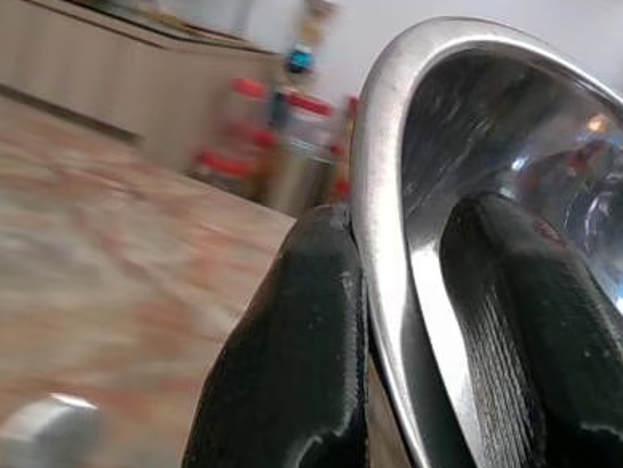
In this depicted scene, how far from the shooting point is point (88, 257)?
60.0 centimetres

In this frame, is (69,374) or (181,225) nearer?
(69,374)

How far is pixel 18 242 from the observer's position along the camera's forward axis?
1.904ft

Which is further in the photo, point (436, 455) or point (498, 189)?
point (498, 189)

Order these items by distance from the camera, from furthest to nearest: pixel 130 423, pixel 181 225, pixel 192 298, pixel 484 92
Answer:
pixel 181 225, pixel 192 298, pixel 130 423, pixel 484 92

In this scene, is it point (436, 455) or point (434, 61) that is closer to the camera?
point (436, 455)

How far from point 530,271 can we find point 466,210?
2.1cm

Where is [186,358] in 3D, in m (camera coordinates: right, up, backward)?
(-0.091, -0.091, -0.497)

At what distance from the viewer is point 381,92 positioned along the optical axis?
106 millimetres

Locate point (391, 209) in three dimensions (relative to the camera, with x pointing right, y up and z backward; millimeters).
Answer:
(11, 3, -90)

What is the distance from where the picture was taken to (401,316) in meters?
0.079

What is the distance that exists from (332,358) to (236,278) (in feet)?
2.025

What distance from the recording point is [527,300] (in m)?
0.067

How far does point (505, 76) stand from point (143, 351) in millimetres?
391

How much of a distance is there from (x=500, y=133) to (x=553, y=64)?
0.023m

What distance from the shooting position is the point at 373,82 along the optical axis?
10.9 centimetres

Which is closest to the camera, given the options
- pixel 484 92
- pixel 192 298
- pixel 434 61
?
pixel 434 61

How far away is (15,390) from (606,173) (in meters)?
0.348

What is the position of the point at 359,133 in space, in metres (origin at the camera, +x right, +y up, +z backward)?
(0.007, 0.015, -0.099)

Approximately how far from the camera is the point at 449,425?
0.071 m

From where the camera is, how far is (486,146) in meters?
0.161

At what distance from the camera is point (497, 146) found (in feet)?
0.538

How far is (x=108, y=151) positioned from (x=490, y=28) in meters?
0.852
